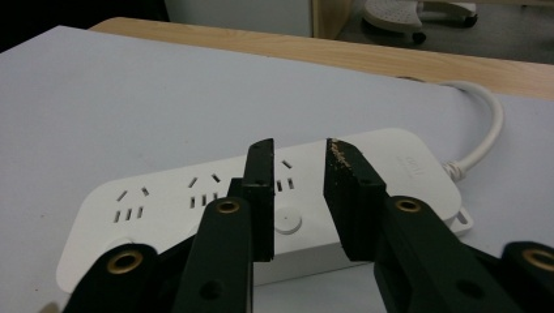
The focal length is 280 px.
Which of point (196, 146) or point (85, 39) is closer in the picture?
point (196, 146)

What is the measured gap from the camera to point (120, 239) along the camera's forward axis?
14.4cm

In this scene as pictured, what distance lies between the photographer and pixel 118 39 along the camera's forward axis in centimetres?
43.3

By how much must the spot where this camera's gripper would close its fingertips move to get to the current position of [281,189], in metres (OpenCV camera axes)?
(-0.006, 0.010, 0.046)

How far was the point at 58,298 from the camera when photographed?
0.159 metres

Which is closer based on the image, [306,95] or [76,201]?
[76,201]

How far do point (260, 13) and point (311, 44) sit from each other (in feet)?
3.481

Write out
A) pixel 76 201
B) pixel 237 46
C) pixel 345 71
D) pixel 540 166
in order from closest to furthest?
pixel 540 166 < pixel 76 201 < pixel 345 71 < pixel 237 46

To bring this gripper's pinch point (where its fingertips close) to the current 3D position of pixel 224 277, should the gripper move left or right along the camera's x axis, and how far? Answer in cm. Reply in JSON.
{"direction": "left", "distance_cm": 1.9}

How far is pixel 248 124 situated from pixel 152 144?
8.6 centimetres

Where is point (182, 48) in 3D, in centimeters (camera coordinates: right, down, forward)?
(-12.4, -14.5, 37.5)

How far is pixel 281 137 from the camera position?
9.21 inches

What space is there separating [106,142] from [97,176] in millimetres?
43

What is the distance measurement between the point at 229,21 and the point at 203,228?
4.976 feet

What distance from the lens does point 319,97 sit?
0.860 feet

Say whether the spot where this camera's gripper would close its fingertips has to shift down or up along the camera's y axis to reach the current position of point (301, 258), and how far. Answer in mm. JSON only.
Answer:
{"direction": "down", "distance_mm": 41}

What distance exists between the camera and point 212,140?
24.2cm

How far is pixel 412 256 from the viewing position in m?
0.056

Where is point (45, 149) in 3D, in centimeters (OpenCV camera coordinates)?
(-21.3, -0.8, 26.0)

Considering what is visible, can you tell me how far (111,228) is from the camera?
150 mm

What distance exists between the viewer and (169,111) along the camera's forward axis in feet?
0.919

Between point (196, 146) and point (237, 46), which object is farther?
point (237, 46)

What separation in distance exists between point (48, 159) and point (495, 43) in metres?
1.960

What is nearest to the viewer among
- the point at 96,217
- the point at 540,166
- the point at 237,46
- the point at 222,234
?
the point at 222,234

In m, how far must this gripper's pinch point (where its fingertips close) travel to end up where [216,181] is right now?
0.069

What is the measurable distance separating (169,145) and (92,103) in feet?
0.449

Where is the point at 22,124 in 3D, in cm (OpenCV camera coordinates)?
(-26.5, -3.5, 29.5)
